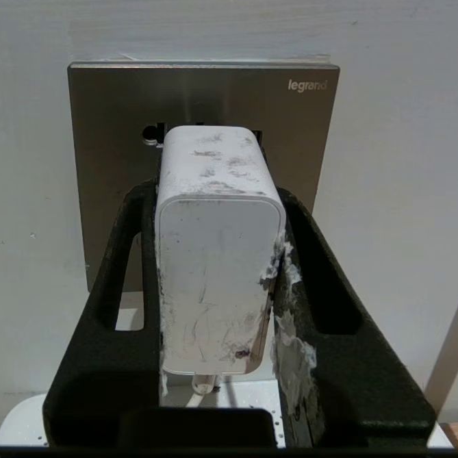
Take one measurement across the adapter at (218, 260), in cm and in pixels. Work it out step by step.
Real size: about 2.5 cm
Opposite edges: (156, 260), (278, 260)
Apparent size = 278 - 156 = 122 px
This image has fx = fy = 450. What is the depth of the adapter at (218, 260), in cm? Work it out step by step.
Depth = focal length * real size / apparent size = 450 * 2.5 / 122 = 9.2 cm
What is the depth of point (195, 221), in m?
0.086
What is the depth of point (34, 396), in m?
0.217
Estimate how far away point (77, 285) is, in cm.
18.3
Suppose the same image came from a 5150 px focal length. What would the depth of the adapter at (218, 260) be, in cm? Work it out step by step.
Depth = focal length * real size / apparent size = 5150 * 2.5 / 122 = 105.5 cm
